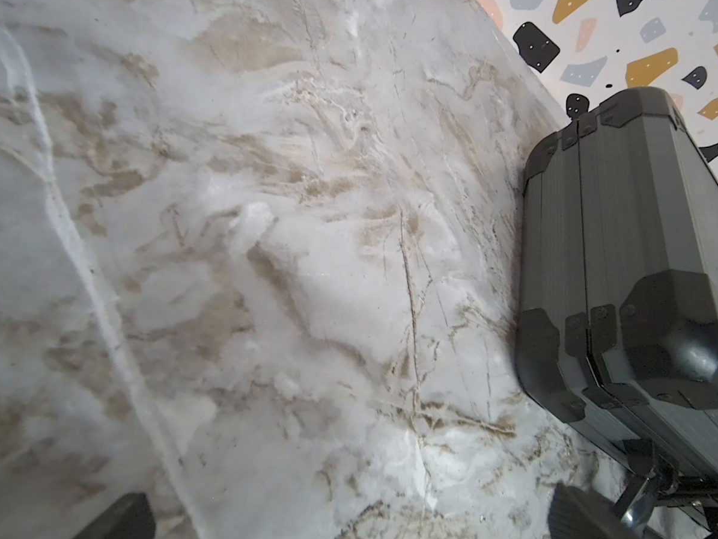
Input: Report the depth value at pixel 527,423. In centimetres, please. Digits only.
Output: 24.5
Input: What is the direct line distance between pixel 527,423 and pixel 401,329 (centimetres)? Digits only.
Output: 10.8
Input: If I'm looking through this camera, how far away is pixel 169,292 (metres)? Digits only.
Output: 0.140
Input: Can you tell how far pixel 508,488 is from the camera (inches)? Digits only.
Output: 8.5
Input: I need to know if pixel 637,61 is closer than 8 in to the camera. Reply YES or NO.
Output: NO
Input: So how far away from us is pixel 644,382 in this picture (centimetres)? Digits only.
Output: 19.6
